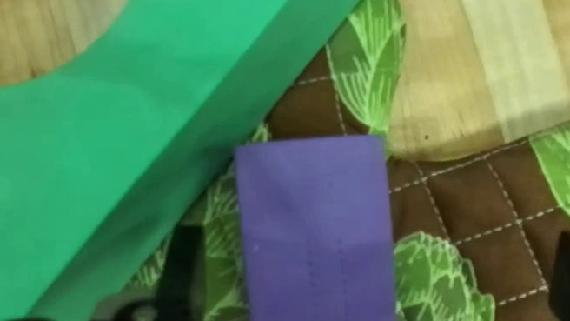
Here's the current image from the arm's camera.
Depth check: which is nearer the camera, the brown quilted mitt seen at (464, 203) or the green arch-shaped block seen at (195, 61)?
green arch-shaped block
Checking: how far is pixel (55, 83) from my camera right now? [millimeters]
167
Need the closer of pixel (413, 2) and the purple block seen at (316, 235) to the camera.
purple block seen at (316, 235)
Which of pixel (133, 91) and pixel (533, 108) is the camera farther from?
pixel (533, 108)
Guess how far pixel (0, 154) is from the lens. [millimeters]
163
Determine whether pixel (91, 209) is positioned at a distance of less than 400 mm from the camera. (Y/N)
Y
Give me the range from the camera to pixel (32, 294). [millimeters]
155
